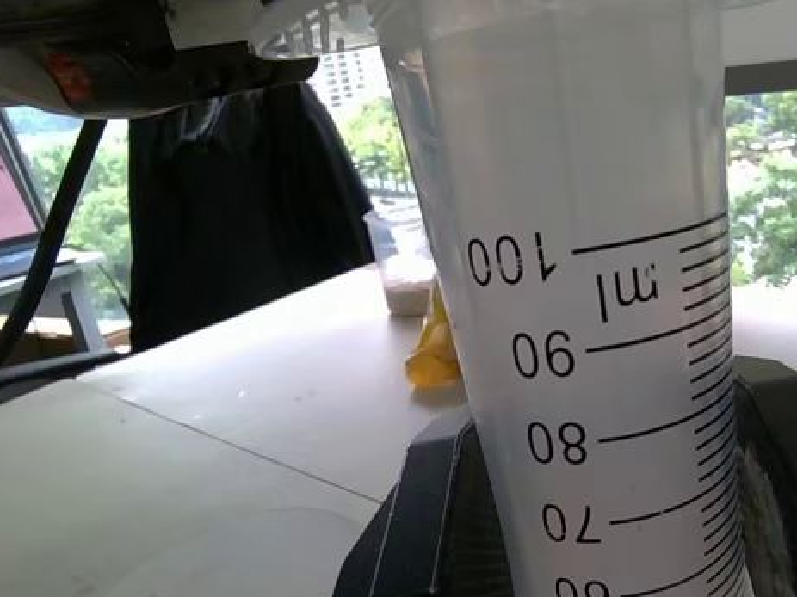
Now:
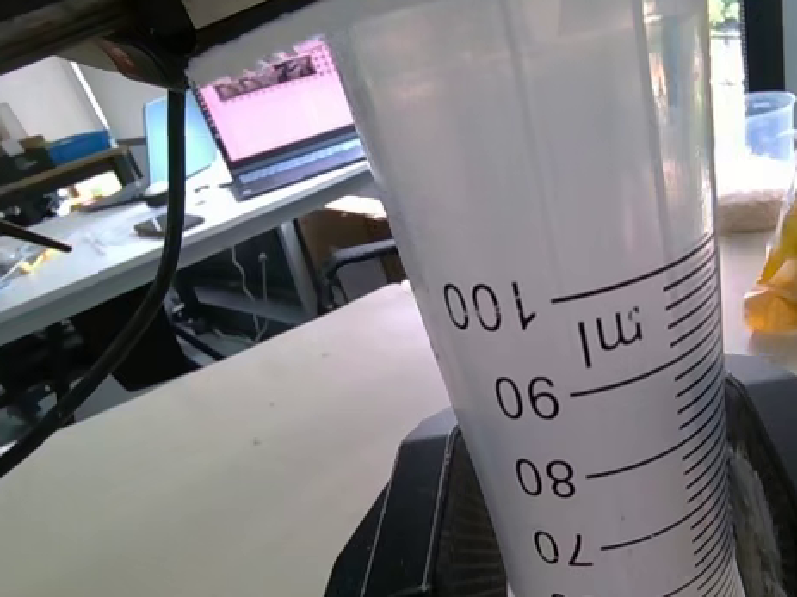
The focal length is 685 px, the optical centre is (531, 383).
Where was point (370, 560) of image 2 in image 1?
on the gripper
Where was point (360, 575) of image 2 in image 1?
on the gripper
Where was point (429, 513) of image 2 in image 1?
on the gripper
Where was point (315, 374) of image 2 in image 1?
out of view
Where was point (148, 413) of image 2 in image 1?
out of view
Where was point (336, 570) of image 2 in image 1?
on the gripper
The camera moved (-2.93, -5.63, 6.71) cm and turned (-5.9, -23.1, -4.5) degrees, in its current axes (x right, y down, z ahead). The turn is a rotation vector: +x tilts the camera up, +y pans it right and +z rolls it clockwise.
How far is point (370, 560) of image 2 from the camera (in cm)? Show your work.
Match in image 1: it moves with the camera, so can't triangulate
Estimated depth ≈ 6.5 cm
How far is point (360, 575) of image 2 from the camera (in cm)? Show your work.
Match in image 1: it moves with the camera, so can't triangulate
Estimated depth ≈ 6.4 cm
